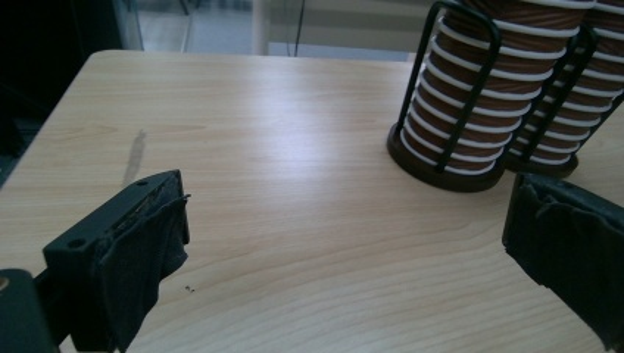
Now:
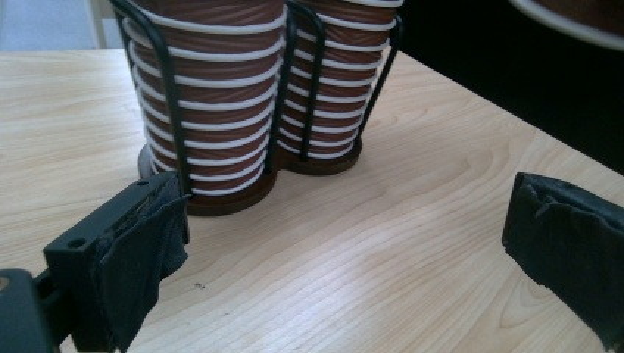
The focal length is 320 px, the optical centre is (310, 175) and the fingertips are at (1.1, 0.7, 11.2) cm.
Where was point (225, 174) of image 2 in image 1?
[477, 156]
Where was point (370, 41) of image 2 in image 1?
out of view
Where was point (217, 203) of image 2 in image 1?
[463, 181]
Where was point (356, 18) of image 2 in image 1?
out of view
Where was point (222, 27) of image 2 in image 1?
[545, 30]
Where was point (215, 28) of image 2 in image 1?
[539, 31]
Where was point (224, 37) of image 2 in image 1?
[540, 38]
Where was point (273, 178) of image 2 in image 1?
[501, 172]
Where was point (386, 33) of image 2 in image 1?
out of view
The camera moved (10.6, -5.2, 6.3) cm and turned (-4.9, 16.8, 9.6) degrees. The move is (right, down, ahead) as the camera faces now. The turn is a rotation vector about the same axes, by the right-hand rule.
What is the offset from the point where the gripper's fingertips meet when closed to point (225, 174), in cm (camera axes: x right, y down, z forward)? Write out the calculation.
In image 1: (477, 156)
Lens distortion: small
Corrected for the turn = (477, 156) rotated by (4.9, -16.8, -9.6) degrees = (365, 114)
Disparity in x = 365 − 225 = 140 px
Pixels from centre = 365 − 310 = 55 px
Depth = (focal length × move right − pixels from centre × move ahead) / disparity = (320 × 10.6 − 55 × 6.3) / 140 = (3392 − 346.5) / 140 = 3045.5 / 140 = 21.8 cm
Right of the camera = (x − centre x) × depth / focal length = (225 − 310) × 21.8 / 320 = -5.8 cm
Down from the camera = (y − centre y) × depth / focal length = (174 − 175) × 21.8 / 320 = -0.1 cm
Offset = (right, down, depth) − fingertips = (-5.8, -0.1, 21.8) − (1.1, 0.7, 11.2) = (-6.9, -0.8, 10.6) cm
Between the fingers? no
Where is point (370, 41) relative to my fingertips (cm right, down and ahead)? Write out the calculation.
In image 1: out of view, so can't triangulate
Depth ≈ 22.4 cm
Right of the camera = (x − centre x) × depth / focal length = (370 − 310) × 22.4 / 320 = 4.2 cm
Down from the camera = (y − centre y) × depth / focal length = (41 − 175) × 22.4 / 320 = -9.4 cm
Offset = (right, down, depth) − fingertips = (4.2, -9.4, 22.4) − (1.1, 0.7, 11.2) = (3.1, -10.1, 11.2) cm
Between the fingers? no
